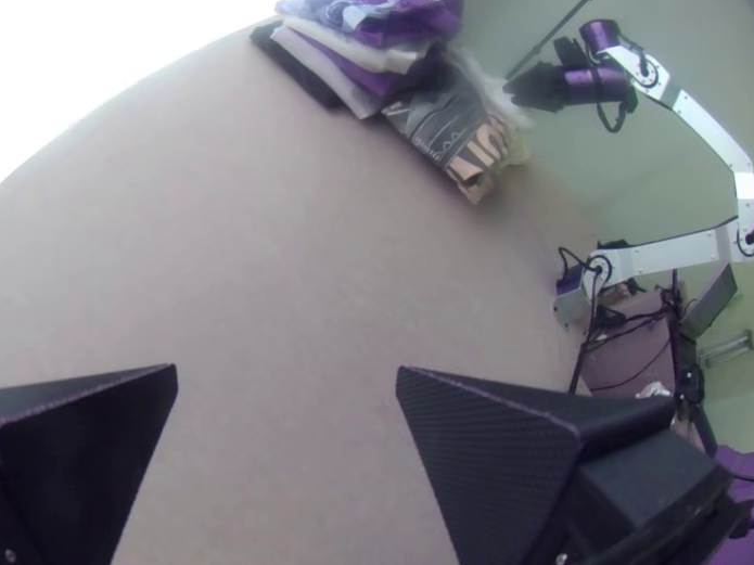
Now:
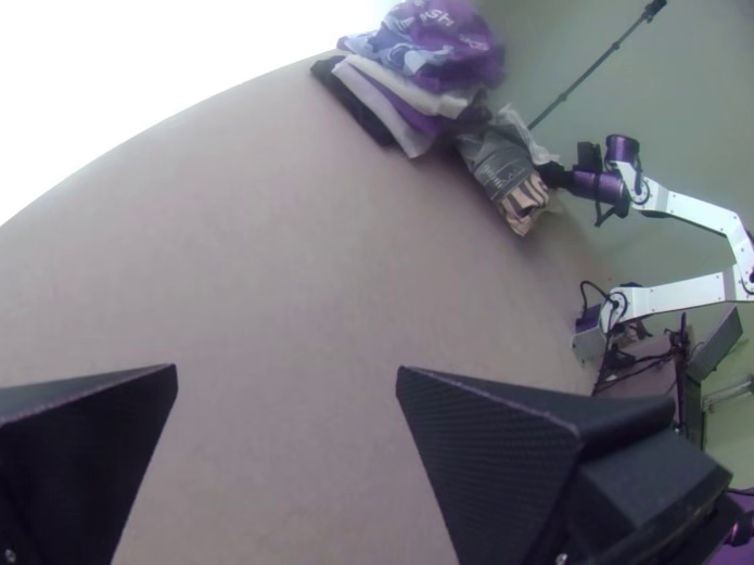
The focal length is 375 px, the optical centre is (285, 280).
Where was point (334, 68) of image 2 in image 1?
[273, 33]
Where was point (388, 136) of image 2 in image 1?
[335, 98]
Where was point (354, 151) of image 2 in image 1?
[296, 117]
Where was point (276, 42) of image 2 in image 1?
[214, 14]
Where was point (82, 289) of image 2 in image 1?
[21, 291]
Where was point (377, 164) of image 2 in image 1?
[325, 129]
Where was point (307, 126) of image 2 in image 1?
[245, 96]
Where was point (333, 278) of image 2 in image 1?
[274, 255]
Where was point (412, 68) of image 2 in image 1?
[352, 24]
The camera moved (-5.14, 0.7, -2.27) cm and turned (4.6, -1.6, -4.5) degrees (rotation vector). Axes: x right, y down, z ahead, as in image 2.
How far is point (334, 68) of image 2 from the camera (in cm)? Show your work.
In image 1: (273, 33)
Lens distortion: too large to triangulate
Estimated depth ≈ 49.0 cm
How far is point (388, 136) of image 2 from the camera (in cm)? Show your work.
In image 1: (335, 98)
Lens distortion: too large to triangulate
Estimated depth ≈ 49.7 cm
